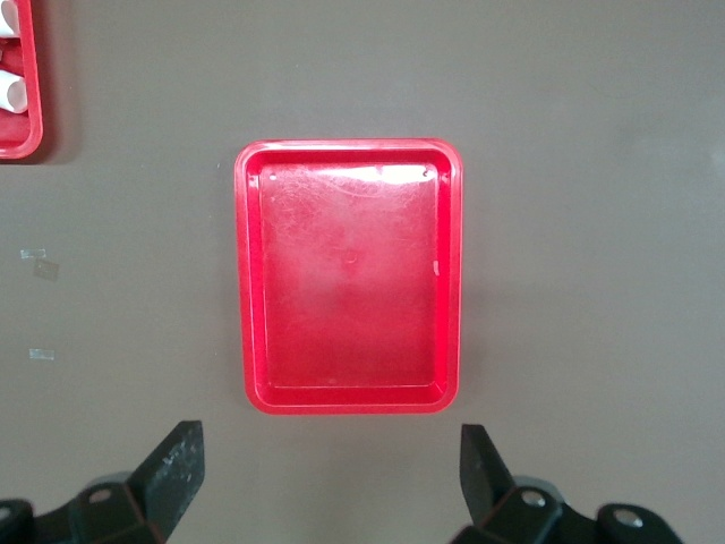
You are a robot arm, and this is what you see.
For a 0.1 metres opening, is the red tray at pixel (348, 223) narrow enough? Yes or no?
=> No
